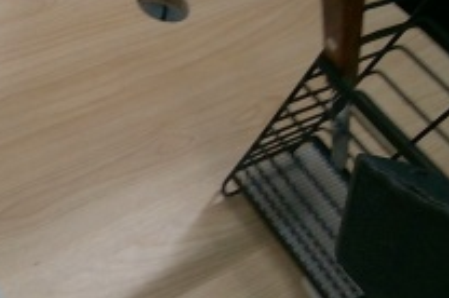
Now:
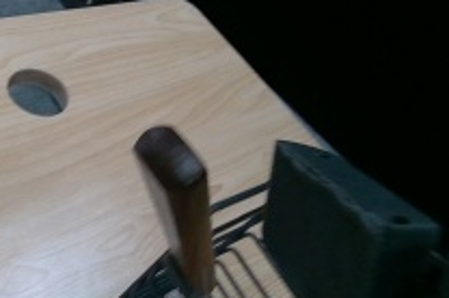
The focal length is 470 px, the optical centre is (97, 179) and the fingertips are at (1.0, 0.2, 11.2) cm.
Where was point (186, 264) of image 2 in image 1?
[343, 50]
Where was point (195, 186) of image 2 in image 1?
out of view
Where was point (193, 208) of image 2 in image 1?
out of view
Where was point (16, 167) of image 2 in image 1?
[154, 61]
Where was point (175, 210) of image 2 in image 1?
out of view
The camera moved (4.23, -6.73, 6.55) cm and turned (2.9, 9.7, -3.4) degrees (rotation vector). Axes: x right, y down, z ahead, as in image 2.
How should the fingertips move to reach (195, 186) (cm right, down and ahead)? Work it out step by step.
Match in image 1: out of view, so can't triangulate
Depth ≈ 9.4 cm
Right of the camera = (x − centre x) × depth ÷ focal length = (195 − 97) × 9.4 ÷ 470 = 2.0 cm
Down from the camera = (y − centre y) × depth ÷ focal length = (186 − 179) × 9.4 ÷ 470 = 0.1 cm
From the fingertips = (right, down, depth) − fingertips = (2.0, 0.1, 9.4) − (1.0, 0.2, 11.2) = (1.0, -0.1, -1.8) cm
Between the fingers? yes
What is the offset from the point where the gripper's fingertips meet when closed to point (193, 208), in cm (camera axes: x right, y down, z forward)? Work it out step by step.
Match in image 1: out of view, so can't triangulate
Depth ≈ 10.2 cm
Right of the camera = (x − centre x) × depth ÷ focal length = (193 − 97) × 10.2 ÷ 470 = 2.1 cm
Down from the camera = (y − centre y) × depth ÷ focal length = (208 − 179) × 10.2 ÷ 470 = 0.6 cm
From the fingertips = (right, down, depth) − fingertips = (2.1, 0.6, 10.2) − (1.0, 0.2, 11.2) = (1.1, 0.4, -1.0) cm
Between the fingers? yes
